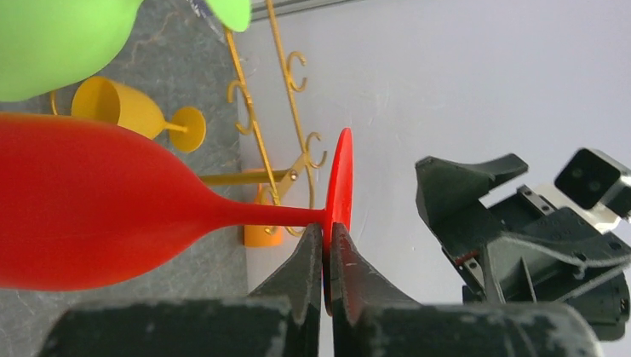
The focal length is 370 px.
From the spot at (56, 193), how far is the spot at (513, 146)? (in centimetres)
My estimate is 70.9 cm.
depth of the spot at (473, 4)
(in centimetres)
68.4 cm, roughly.
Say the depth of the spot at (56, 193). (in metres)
Looks like 0.125 m.
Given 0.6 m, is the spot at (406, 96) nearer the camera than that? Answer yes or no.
no
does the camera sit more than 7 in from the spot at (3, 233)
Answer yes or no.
no
